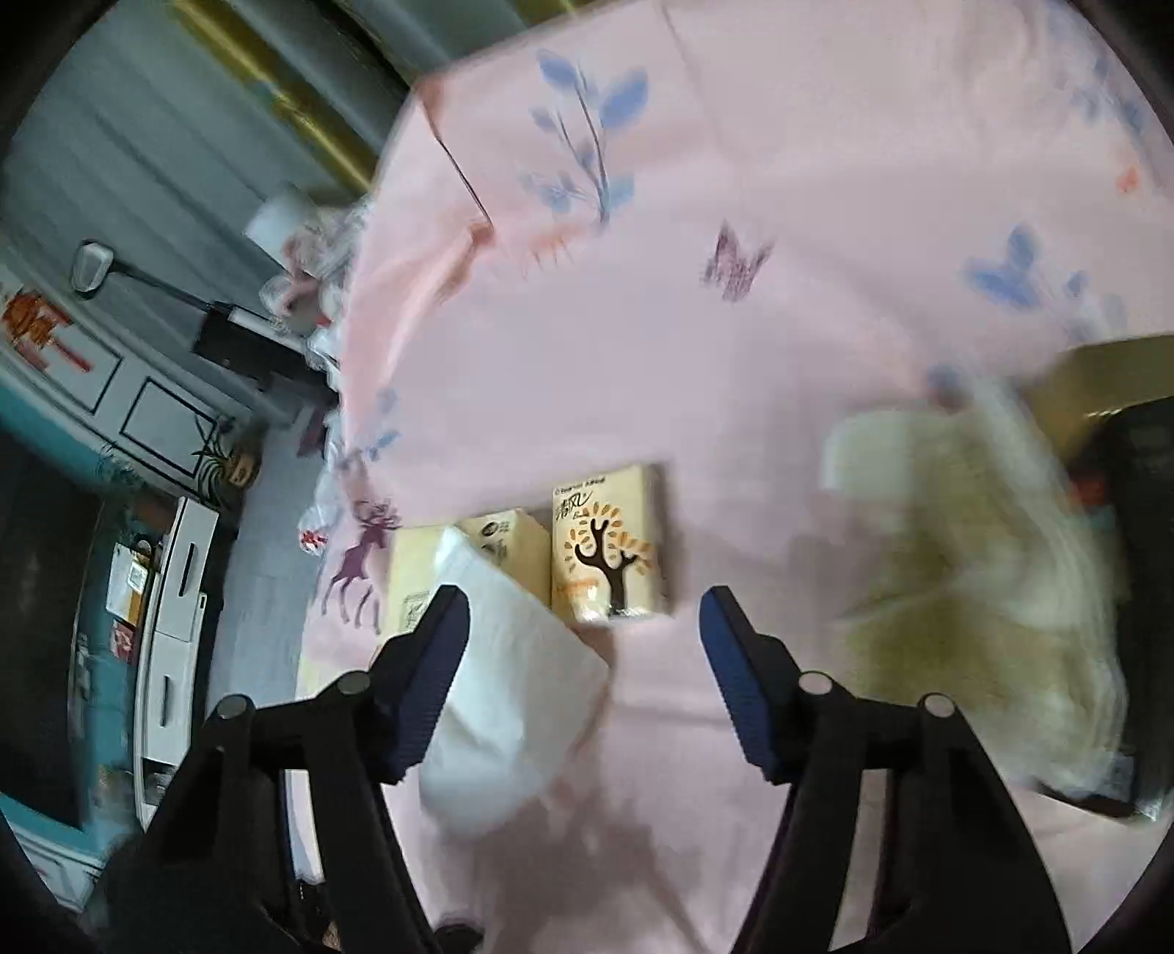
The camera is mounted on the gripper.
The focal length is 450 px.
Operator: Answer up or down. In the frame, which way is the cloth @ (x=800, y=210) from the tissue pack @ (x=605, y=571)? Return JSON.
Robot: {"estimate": "up"}
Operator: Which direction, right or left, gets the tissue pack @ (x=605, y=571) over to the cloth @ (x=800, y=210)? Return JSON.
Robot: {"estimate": "right"}
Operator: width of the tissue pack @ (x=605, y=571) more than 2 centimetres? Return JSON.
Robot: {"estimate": true}
